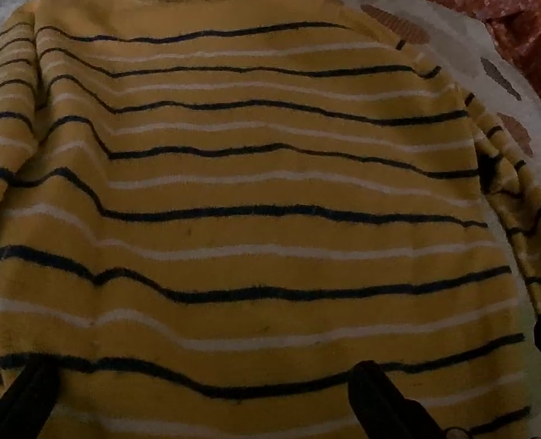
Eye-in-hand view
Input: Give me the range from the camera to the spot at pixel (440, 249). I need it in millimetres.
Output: It's about 189 mm away.
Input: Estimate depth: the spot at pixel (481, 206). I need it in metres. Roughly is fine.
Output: Roughly 0.23 m.
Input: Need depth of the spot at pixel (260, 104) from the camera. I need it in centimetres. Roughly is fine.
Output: It's 21 cm away.
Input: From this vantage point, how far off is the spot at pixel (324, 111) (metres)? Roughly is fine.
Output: Somewhere near 0.23 m.
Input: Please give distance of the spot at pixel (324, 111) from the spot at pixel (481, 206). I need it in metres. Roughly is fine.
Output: ~0.13 m
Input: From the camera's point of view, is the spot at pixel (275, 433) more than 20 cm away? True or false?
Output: false
